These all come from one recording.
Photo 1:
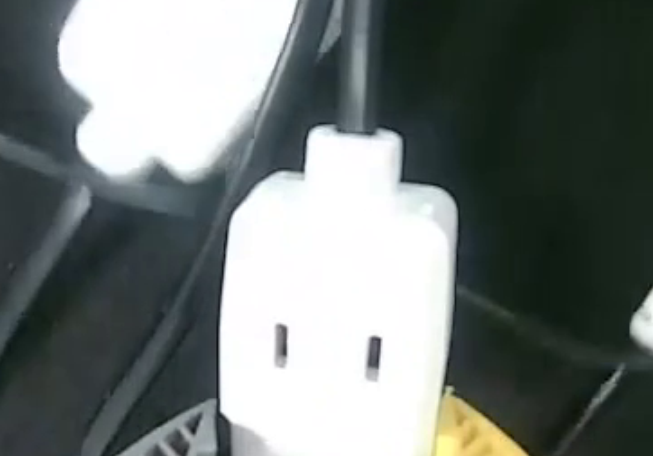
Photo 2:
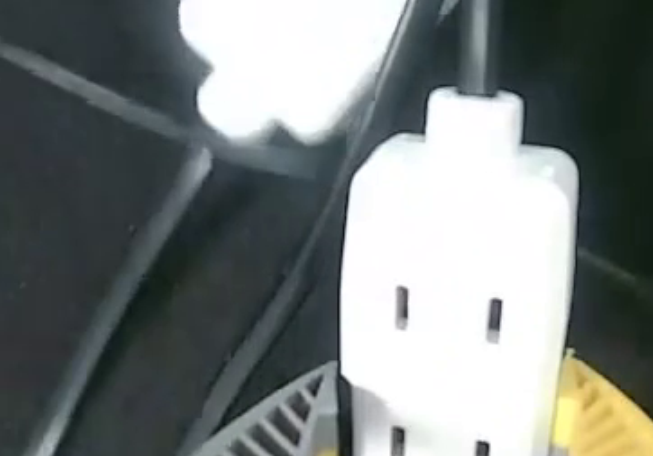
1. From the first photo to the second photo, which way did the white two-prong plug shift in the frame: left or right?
Right.
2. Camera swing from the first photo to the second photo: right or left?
Left.
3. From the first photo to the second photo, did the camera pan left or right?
Left.
